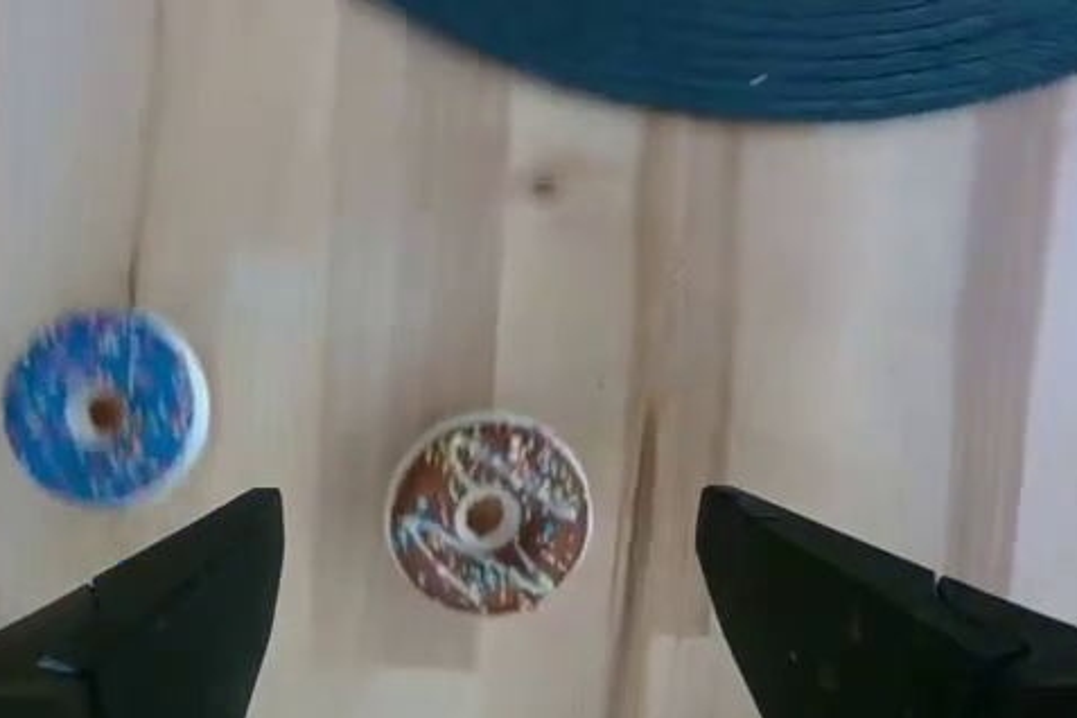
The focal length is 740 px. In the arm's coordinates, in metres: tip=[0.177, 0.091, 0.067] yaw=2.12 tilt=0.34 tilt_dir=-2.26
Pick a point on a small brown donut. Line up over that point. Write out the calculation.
Small brown donut: pixel (488, 513)
Spot straight below the gripper: (516, 479)
Gap right in the image ~ -0.007 m
Gap up in the image ~ -0.010 m
Image right, in the arm's axes = (cos(yaw), sin(yaw)) = (cos(2.12), sin(2.12)) = (-0.522, 0.853)
Image up, in the arm's axes = (-sin(yaw), cos(yaw)) = (-0.853, -0.522)
Move = gap right * image right + gap up * image up = -0.007 * (-0.522, 0.853) + (-0.010) * (-0.853, -0.522) = (0.012, -0.001) m
New position = tip + move = (0.177, 0.091) + (0.012, -0.001) = (0.189, 0.090) m
Distance to move = sqrt(0.012**2 + (-0.001)**2) = 0.012 m
Lined up before moving (within 0.02 m)? 0.012 < 0.02, so yes
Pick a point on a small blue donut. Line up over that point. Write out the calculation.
Small blue donut: pixel (107, 407)
Spot straight below the gripper: (516, 479)
Gap right in the image ~ -0.096 m
Gap up in the image ~ 0.015 m
Image right, in the arm's axes = (cos(yaw), sin(yaw)) = (cos(2.12), sin(2.12)) = (-0.522, 0.853)
Image up, in the arm's axes = (-sin(yaw), cos(yaw)) = (-0.853, -0.522)
Move = gap right * image right + gap up * image up = -0.096 * (-0.522, 0.853) + 0.015 * (-0.853, -0.522) = (0.037, -0.090) m
New position = tip + move = (0.177, 0.091) + (0.037, -0.090) = (0.214, 0.001) m
Distance to move = sqrt(0.037**2 + (-0.090)**2) = 0.097 m
Lined up before moving (within 0.02 m)? 0.097 >= 0.02, so no
